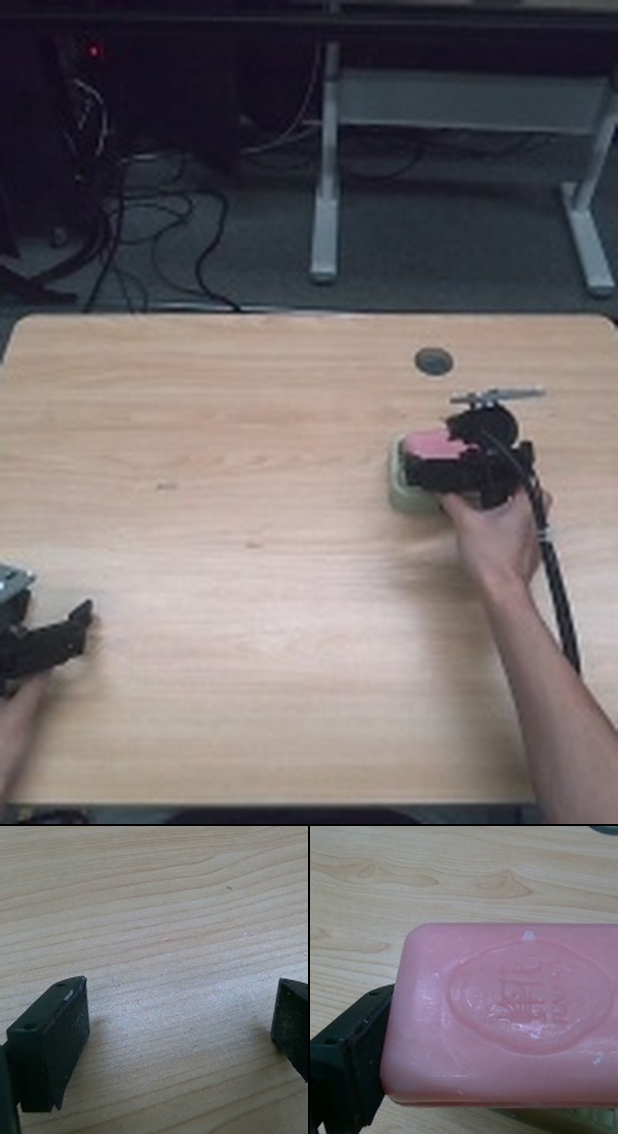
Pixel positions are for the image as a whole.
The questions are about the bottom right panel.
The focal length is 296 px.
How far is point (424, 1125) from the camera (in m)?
0.143
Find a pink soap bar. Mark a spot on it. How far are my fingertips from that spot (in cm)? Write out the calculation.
Where the fingertips would meet: pixel (523, 1005), depth ~ 11.2 cm
Pink soap bar: pixel (533, 1012), depth ~ 7.3 cm
Ahead = object depth - fingertip depth = 7.3 - 11.2 = -3.9 cm
Right of the fingertips ~ -0.1 cm
Down from the fingertips ~ -0.1 cm
Straight-line distance = sqrt(ahead**2 + right**2 + down**2) = sqrt((-3.9)**2 + (-0.1)**2 + (-0.1)**2) = 3.9 cm
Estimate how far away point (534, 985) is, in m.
0.076
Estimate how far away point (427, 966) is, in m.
0.081
